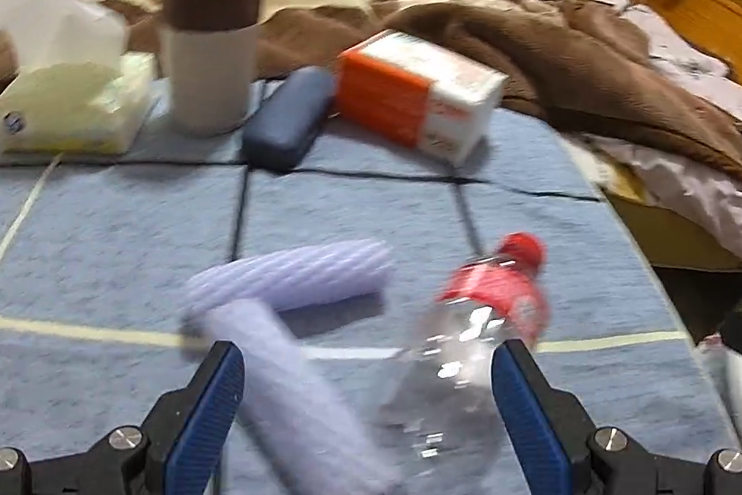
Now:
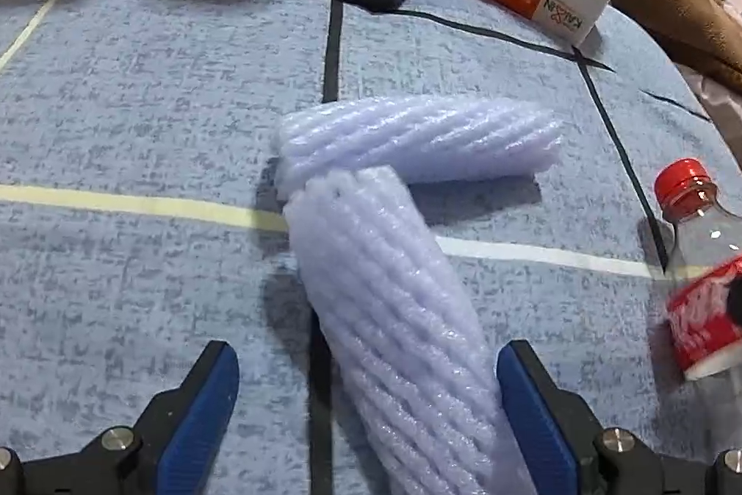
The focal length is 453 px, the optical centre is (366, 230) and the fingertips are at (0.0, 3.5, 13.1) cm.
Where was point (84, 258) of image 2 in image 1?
[81, 367]
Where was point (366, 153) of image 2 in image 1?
[239, 295]
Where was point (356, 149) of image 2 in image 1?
[233, 293]
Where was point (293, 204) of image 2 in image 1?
[204, 330]
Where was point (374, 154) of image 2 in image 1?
[244, 295]
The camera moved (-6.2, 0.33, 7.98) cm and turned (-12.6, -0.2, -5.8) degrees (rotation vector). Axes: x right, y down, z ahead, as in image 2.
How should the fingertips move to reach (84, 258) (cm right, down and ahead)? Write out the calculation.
Match in image 1: (81, 367)
Lens distortion: too large to triangulate
Estimated depth ≈ 12.0 cm
Right of the camera ≈ -8.7 cm
Down from the camera ≈ 0.9 cm
Offset = (right, down, depth) - fingertips = (-8.7, 0.9, 12.0) - (0.0, 3.5, 13.1) = (-8.7, -2.6, -1.1) cm
Would closing now pinch that exact spot? no
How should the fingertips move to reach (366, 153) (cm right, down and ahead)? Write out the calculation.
Match in image 1: (239, 295)
Lens distortion: small
Corrected for the turn = (239, 295) rotated by (12.6, 0.2, 5.8) degrees = (240, 182)
Shift in x = 240 - 366 = -126 px
Pixels from centre = 240 - 366 = -126 px
Depth = (focal length · move right - pixels from centre · move ahead) / shift = (453 · (-6.2) - (-126) · 7.98) / (-126) = (-2808.6 - (-1005.48)) / (-126) = -1803.12 / (-126) = 14.3 cm
Right of the camera = (x - centre x) · depth / focal length = (366 - 366) · 14.3 / 453 = 0.0 cm
Down from the camera = (y - centre y) · depth / focal length = (153 - 230) · 14.3 / 453 = -2.4 cm
Offset = (right, down, depth) - fingertips = (0.0, -2.4, 14.3) - (0.0, 3.5, 13.1) = (0.0, -5.9, 1.2) cm
Would closing now pinch that exact spot? no
